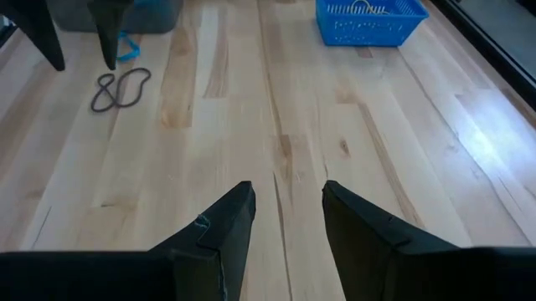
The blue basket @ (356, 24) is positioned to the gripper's right.
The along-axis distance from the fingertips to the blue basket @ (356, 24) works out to 13 in.
